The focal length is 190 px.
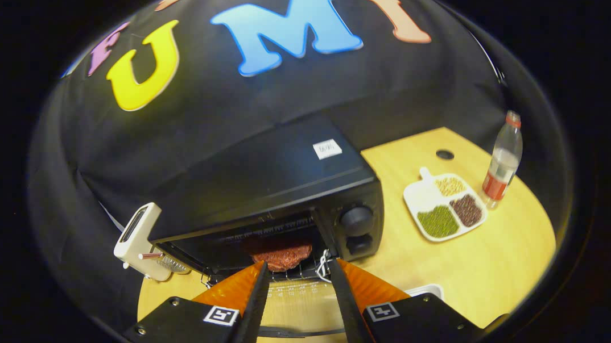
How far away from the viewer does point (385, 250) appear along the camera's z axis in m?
0.271

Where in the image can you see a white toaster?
[137,249]

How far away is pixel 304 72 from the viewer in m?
0.381

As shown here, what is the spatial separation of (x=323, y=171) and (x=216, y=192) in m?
0.154

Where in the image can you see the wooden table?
(499, 263)

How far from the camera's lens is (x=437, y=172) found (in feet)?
1.186

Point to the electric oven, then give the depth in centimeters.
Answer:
(277, 198), 18.4 centimeters

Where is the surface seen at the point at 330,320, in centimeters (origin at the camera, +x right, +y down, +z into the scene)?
(4.1, 23.6, 17.4)

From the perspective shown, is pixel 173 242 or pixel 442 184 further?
pixel 442 184

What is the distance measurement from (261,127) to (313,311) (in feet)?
1.492

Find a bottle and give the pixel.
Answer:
[500, 161]

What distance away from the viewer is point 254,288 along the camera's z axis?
0.087 m

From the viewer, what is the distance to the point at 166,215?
23.6cm

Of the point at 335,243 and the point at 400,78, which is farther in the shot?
the point at 400,78

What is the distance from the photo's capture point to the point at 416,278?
0.665 feet

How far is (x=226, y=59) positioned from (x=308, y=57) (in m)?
0.195

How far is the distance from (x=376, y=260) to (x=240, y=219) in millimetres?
238

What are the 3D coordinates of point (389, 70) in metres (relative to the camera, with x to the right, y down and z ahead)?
(0.232, -0.317, 0.386)

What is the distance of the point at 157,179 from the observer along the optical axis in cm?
44.4

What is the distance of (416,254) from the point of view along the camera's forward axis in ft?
0.783
